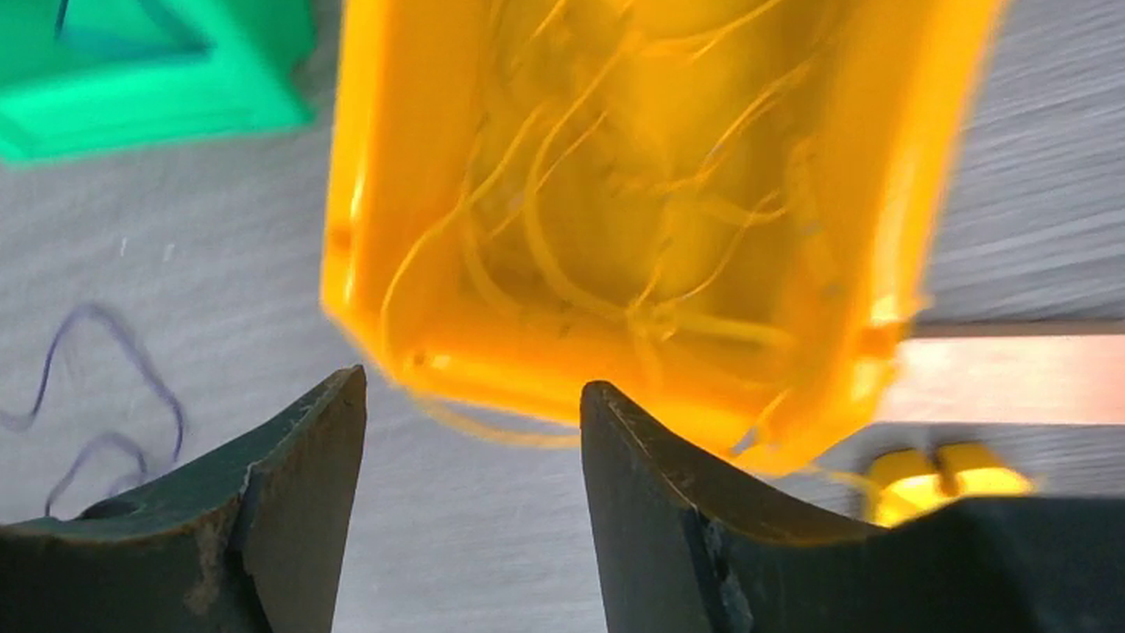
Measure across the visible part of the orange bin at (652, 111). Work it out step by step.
Physical size ≈ 11.6 cm
Edge pixels: (334, 154), (937, 208)
Size in pixels = √((937 - 334)² + (208 - 154)²) = 605 px
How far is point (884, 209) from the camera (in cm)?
12.7
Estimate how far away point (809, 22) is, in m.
0.179
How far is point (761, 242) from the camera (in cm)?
19.8
